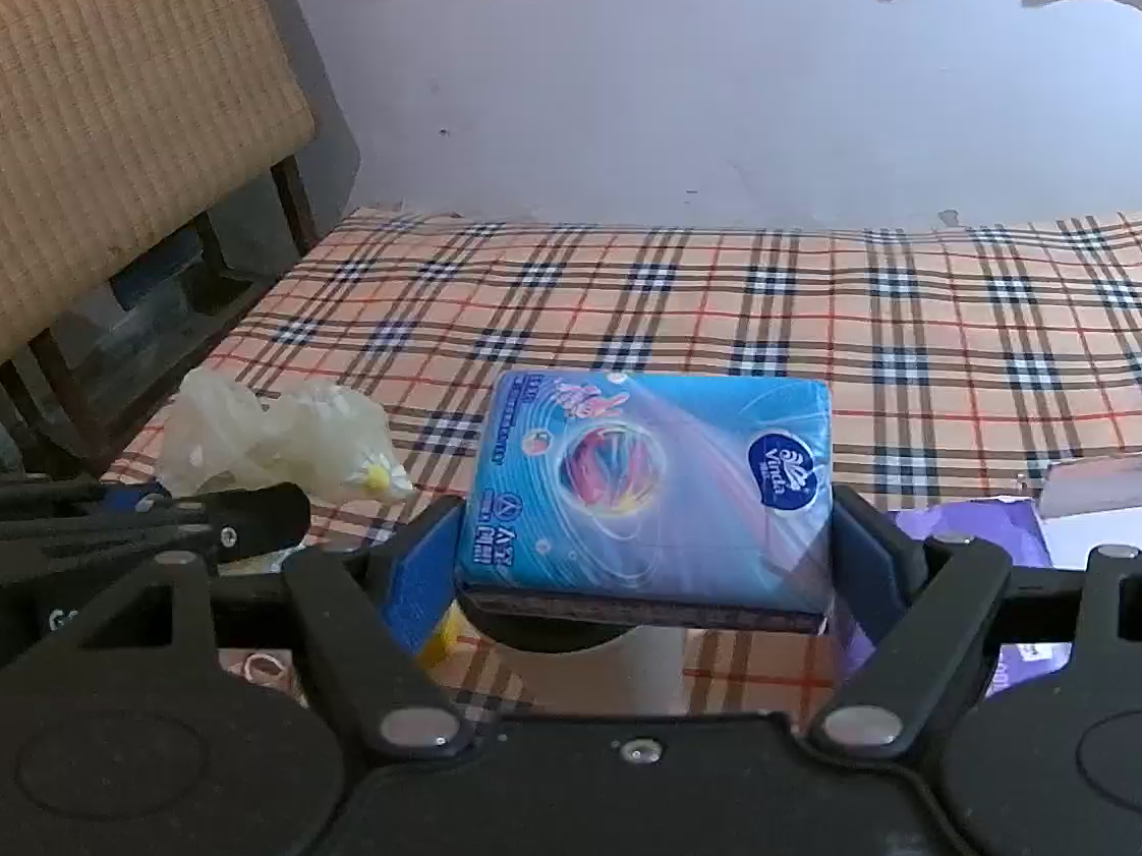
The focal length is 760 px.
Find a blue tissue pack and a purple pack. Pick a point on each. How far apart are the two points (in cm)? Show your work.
Blue tissue pack: at (667, 500), depth ~ 12.6 cm
Purple pack: at (1006, 523), depth ~ 29.2 cm
Offset across the image ~ 16.2 cm
Depth offset = 29.2 - 12.6 = 16.6 cm
Total distance = sqrt(offset across the image**2 + depth offset**2) = sqrt(16.2**2 + 16.6**2) = 23.2 cm
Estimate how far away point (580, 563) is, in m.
0.121
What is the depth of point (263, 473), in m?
0.174
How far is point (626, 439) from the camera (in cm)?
13.4
